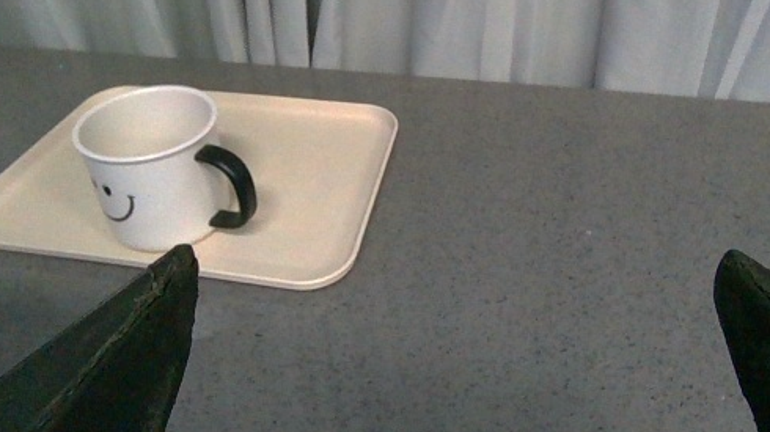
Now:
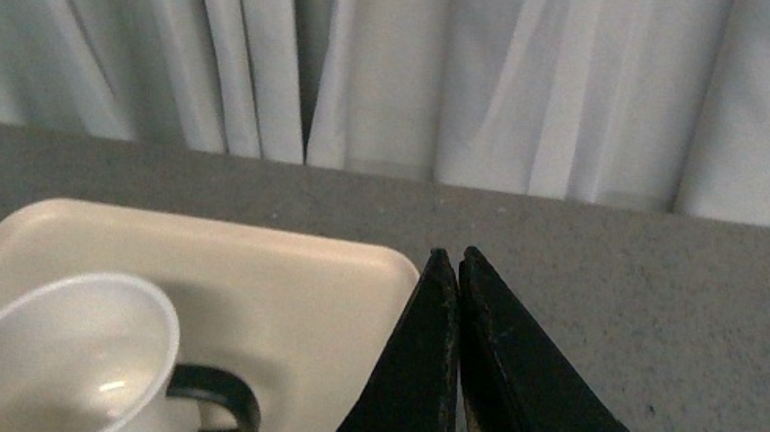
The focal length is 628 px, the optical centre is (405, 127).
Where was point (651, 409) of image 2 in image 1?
[557, 186]
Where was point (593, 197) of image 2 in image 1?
[530, 79]
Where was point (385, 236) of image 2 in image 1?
[371, 102]
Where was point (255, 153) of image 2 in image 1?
[272, 60]
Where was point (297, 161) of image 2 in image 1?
[305, 64]
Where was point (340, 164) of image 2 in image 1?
[337, 64]
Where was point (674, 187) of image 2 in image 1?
[591, 72]
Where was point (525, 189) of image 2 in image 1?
[478, 75]
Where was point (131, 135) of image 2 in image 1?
[176, 54]
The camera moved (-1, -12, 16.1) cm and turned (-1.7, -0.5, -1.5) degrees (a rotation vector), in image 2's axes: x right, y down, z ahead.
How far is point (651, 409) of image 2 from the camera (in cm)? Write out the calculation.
Match in image 1: (557, 186)
Lens distortion: small
With the camera's turn undone = (557, 186) rotated by (1.7, 0.5, 1.5) degrees = (561, 171)
Parallax in y = 171 − 409 = -238 px
Pixels from centre = 171 − 127 = 44 px
Depth = (focal length × move down − pixels from centre × move ahead) / parallax = (628 × (-12) − 44 × 16.1) / (-238) = (-7536 − 708.4) / (-238) = -8244.4 / (-238) = 34.6 cm
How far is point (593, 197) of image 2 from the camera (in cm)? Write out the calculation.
Match in image 1: (530, 79)
Lens distortion: small
With the camera's turn undone = (530, 79) rotated by (1.7, 0.5, 1.5) degrees = (538, 63)
Parallax in y = 63 − 197 = -134 px
Pixels from centre = 63 − 127 = -64 px
Depth = (focal length × move down − pixels from centre × move ahead) / parallax = (628 × (-12) − (-64) × 16.1) / (-134) = (-7536 − (-1030.4)) / (-134) = -6505.6 / (-134) = 48.5 cm
